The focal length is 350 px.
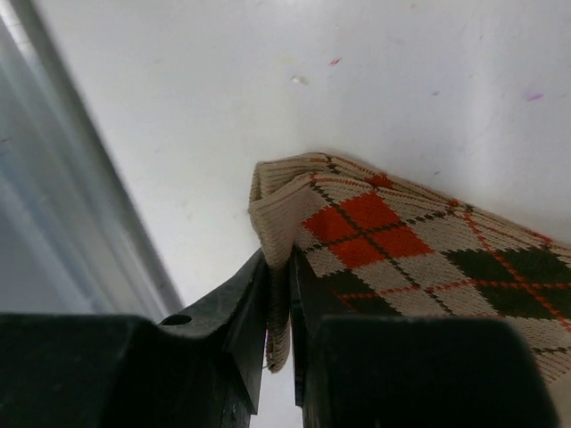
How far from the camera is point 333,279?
15.3 centimetres

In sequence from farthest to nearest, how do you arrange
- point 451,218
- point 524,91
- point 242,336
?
point 451,218 → point 524,91 → point 242,336

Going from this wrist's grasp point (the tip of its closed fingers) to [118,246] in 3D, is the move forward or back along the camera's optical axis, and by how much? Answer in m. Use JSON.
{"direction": "forward", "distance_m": 0.063}

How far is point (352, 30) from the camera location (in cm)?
11.9

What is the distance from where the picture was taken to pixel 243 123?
5.84 inches

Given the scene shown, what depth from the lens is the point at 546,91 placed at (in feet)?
0.361

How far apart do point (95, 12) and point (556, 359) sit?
236 mm

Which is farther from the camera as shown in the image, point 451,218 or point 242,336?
point 451,218

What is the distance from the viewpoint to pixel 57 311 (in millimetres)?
273

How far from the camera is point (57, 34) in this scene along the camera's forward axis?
155 mm

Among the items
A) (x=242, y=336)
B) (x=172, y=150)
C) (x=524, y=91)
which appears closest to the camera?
(x=242, y=336)

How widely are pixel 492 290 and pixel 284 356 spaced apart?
90mm

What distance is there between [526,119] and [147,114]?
152 millimetres

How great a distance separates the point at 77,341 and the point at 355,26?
12.1 cm

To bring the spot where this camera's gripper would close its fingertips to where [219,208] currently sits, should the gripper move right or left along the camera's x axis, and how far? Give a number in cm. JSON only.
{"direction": "left", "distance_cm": 3.2}

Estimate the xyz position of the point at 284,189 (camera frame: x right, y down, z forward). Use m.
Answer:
(-0.003, -0.008, 0.131)

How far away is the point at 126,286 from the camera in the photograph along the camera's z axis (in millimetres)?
230

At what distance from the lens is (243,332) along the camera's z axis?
0.260ft

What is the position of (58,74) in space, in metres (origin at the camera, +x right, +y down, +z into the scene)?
(-0.111, -0.065, 0.164)

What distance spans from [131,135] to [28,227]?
124mm

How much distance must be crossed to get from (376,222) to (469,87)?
0.058m

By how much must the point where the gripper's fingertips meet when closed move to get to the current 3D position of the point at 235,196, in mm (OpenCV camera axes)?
(-22, -26, 20)

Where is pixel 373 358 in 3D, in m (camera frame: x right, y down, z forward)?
(0.007, 0.013, 0.032)

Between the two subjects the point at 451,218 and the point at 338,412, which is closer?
the point at 338,412

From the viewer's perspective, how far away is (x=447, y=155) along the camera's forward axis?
0.424 feet

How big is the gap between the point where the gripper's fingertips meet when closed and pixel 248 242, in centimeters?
3.6

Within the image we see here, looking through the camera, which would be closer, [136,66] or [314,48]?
[314,48]
